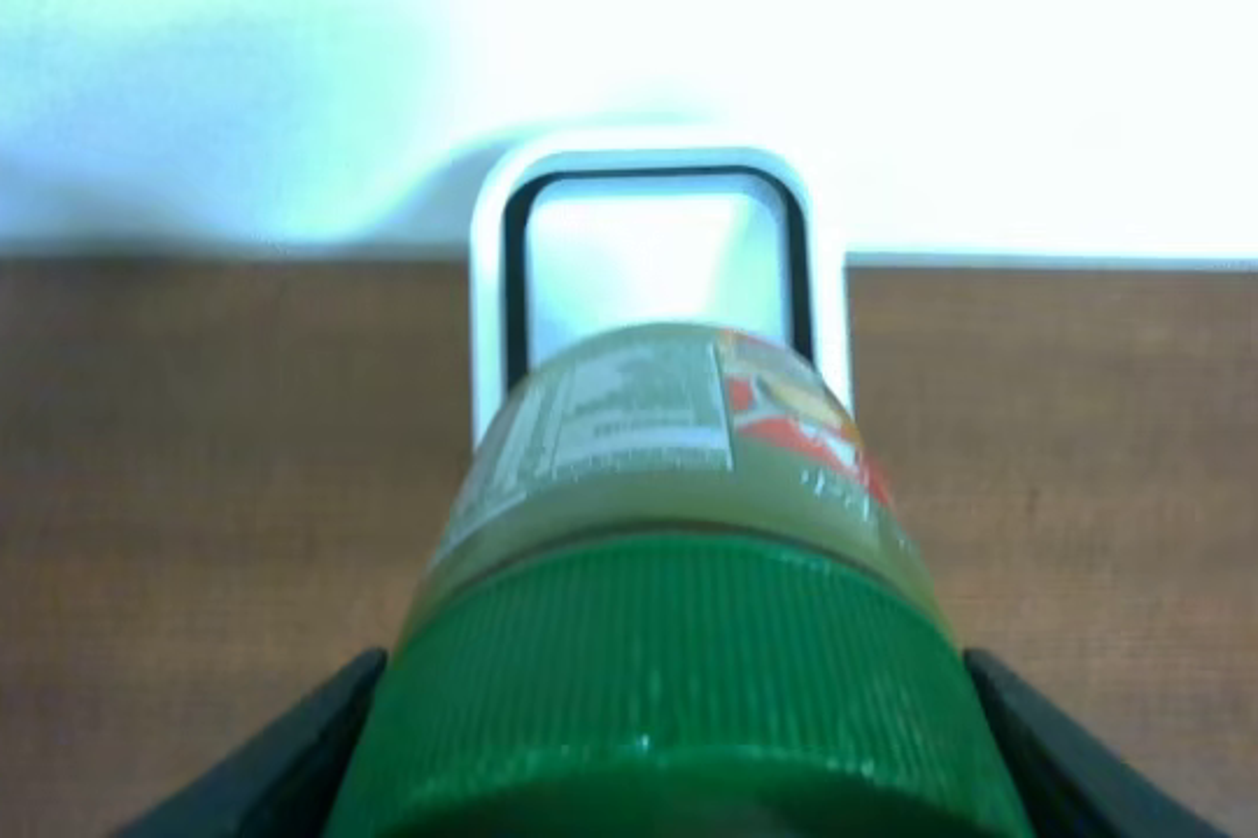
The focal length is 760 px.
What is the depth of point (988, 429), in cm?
25.5
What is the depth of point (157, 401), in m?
0.257
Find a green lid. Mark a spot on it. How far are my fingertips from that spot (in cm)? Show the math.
Where the fingertips would meet: at (665, 694), depth ≈ 9.5 cm
Green lid: at (676, 683), depth ≈ 6.0 cm
Ahead = object depth - fingertip depth = 6.0 - 9.5 = -3.5 cm
Right of the fingertips ≈ 0.1 cm
Down from the fingertips ≈ -1.4 cm
Straight-line distance = sqrt(ahead^2 + right^2 + down^2) = sqrt((-3.5)^2 + 0.1^2 + (-1.4)^2) = 3.8 cm
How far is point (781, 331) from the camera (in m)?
0.183
